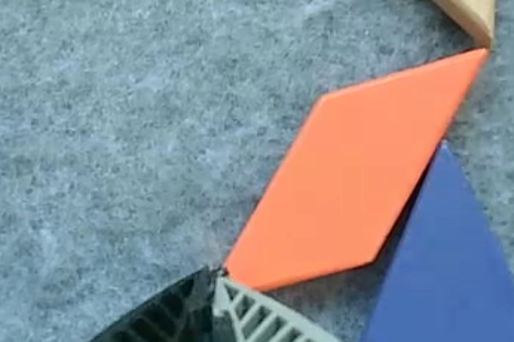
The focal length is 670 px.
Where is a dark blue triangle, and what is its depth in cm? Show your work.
Pixel: (450, 332)
Edges: (369, 319), (504, 257)
Size in pixels = √((504 − 369)² + (319 − 257)²) = 149 px
True size ≈ 2.7 cm
Distance from the camera = focal length × true size ÷ size in pixels = 670 × 2.7 ÷ 149 = 12.1 cm
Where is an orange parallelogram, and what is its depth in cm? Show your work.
Pixel: (349, 174)
Edges: (301, 131), (410, 194)
Size in pixels = √((410 − 301)² + (194 − 131)²) = 126 px
True size ≈ 2.5 cm
Distance from the camera = focal length × true size ÷ size in pixels = 670 × 2.5 ÷ 126 = 13.3 cm
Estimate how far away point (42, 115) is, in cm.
15.8
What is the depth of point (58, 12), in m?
0.161
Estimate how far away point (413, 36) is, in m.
0.144
